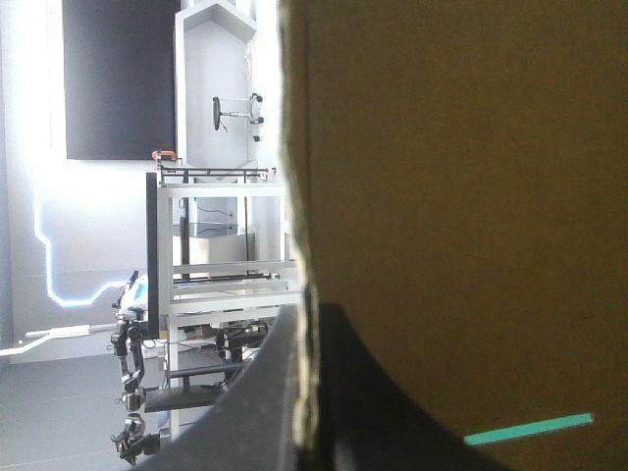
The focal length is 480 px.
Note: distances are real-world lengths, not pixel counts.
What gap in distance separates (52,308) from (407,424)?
5532 mm

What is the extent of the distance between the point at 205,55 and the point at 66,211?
94.57 inches

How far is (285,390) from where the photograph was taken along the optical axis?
79 millimetres

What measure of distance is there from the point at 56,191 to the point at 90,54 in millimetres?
1430

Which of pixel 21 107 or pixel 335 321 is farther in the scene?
pixel 21 107

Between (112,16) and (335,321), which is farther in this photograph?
(112,16)

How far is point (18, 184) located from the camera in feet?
15.597

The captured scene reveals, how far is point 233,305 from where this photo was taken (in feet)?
10.339

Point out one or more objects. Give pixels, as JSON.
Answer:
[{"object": "board", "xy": [452, 197]}]

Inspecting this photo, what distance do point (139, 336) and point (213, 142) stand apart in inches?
127.07

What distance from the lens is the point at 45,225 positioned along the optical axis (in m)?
4.836

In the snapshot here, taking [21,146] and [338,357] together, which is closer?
[338,357]

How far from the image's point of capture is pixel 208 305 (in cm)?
304.3

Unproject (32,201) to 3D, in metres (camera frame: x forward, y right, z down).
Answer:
(4.793, -2.710, -0.095)

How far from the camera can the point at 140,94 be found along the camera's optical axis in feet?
16.757

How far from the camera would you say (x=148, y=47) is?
16.855 feet

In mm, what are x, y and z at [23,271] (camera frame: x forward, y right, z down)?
(4774, -2793, 585)

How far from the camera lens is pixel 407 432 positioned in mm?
67
